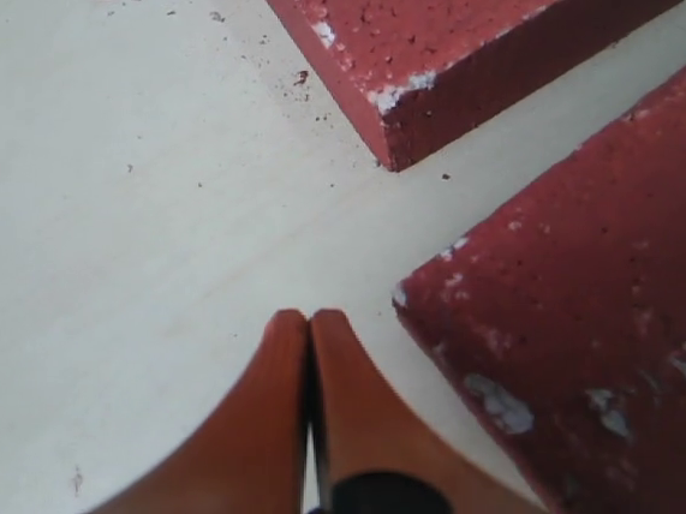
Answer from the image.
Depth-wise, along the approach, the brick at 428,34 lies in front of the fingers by 0.058 m.
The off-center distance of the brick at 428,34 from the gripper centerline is 0.031 m right.
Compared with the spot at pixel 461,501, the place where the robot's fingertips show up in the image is higher.
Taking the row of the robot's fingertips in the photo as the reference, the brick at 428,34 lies above it.
